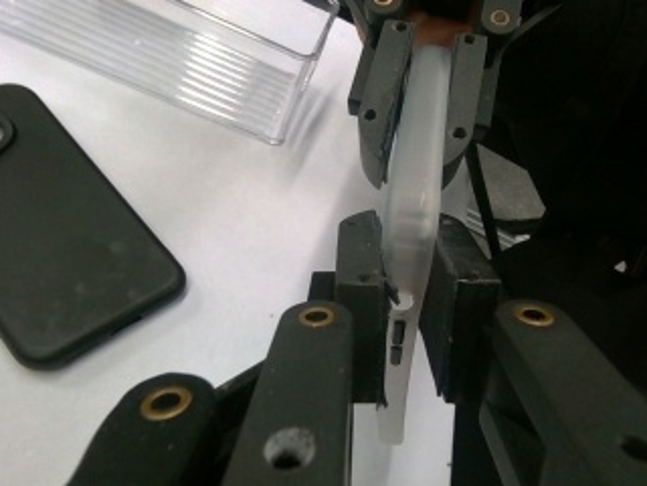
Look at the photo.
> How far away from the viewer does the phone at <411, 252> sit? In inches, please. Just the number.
3.5
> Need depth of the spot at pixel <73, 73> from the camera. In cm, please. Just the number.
29.6
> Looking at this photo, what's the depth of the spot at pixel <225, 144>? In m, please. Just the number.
0.304
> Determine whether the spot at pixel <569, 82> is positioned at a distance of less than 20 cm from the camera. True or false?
false
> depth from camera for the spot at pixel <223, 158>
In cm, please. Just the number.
29.5
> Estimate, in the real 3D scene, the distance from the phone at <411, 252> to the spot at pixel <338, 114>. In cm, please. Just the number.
29.8
